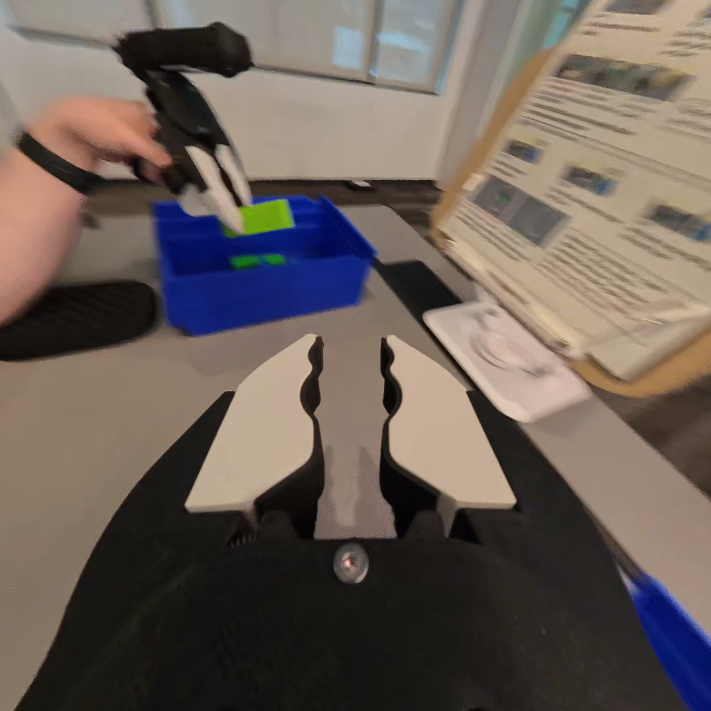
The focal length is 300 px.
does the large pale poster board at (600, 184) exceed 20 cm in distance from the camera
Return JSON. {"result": true}
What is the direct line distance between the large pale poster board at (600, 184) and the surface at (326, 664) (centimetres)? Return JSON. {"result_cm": 40}
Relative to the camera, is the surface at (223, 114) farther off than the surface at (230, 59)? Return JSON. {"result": true}
